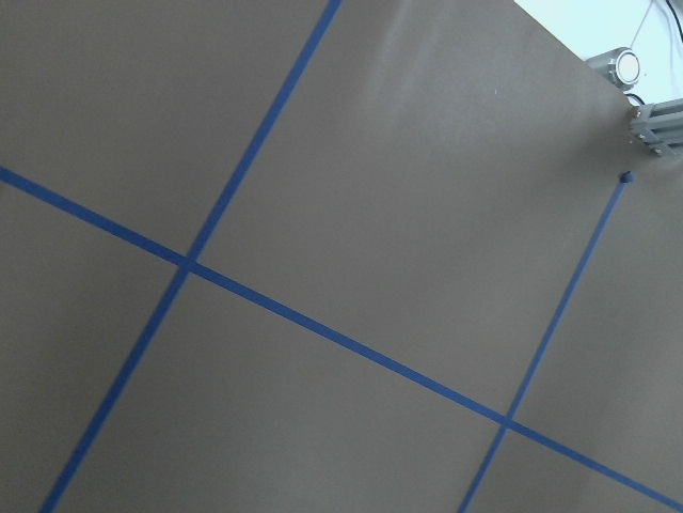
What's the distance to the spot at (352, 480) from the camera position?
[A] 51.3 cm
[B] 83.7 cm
A
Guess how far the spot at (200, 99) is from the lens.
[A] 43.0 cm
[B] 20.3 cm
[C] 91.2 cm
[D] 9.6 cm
A
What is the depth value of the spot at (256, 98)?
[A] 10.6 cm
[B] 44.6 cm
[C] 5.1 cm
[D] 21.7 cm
B
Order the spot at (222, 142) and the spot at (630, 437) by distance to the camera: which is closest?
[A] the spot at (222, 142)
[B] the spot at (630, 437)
A
